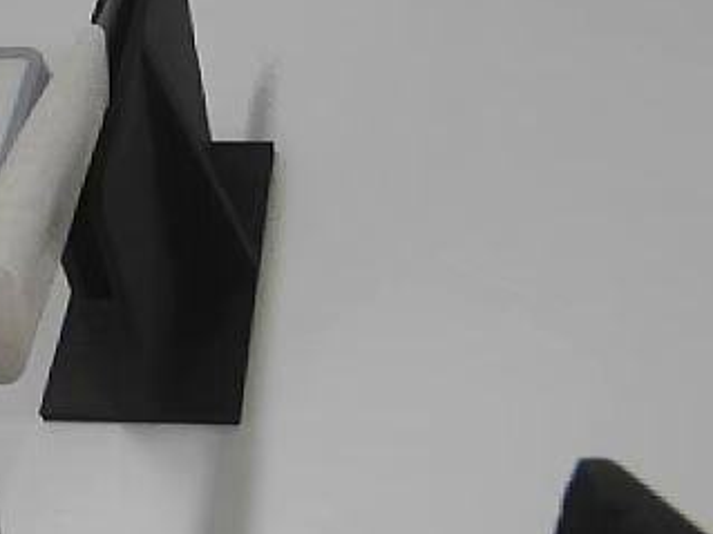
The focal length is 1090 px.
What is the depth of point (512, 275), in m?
0.46
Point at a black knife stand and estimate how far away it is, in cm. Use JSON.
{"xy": [164, 242], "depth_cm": 41.6}
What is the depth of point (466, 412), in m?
0.42
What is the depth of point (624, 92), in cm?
52.3
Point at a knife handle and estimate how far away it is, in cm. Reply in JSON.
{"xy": [25, 222], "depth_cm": 28.7}
